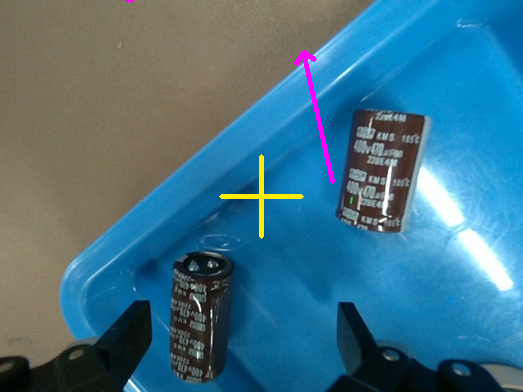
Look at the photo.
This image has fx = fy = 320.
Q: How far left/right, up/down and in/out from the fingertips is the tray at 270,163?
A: right: 0.5 inches; up: 3.2 inches; back: 0.3 inches
